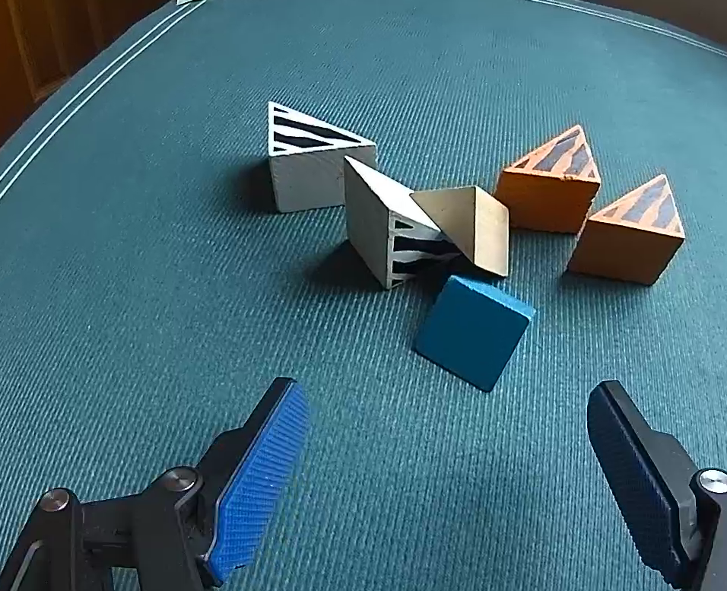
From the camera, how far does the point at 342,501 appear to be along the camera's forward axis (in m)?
0.123

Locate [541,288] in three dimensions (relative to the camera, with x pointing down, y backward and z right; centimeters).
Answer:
(-0.2, -16.5, 6.6)

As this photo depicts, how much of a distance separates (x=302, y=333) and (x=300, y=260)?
3.2 cm

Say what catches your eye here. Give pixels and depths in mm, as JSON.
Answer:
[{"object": "blue wedge", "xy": [474, 342], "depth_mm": 141}, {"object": "plain wooden wedge", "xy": [471, 228], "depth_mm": 147}, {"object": "green cloth", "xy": [64, 354], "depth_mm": 149}]

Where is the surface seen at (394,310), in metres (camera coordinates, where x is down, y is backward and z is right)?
(0.005, -0.161, 0.011)

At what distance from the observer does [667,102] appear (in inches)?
9.96

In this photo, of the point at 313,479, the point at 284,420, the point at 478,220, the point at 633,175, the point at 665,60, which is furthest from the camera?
the point at 665,60

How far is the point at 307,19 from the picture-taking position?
0.311m

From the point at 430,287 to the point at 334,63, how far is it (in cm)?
17.9

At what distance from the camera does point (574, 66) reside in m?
0.275

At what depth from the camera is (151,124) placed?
232 millimetres

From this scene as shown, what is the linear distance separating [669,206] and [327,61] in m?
0.217

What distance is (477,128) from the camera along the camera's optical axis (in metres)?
0.224

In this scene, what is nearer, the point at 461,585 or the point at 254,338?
the point at 461,585

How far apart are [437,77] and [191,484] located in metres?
0.254

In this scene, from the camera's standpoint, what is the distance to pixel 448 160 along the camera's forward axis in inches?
8.22

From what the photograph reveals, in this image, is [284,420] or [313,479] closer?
[284,420]

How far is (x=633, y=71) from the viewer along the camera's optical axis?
27.7cm
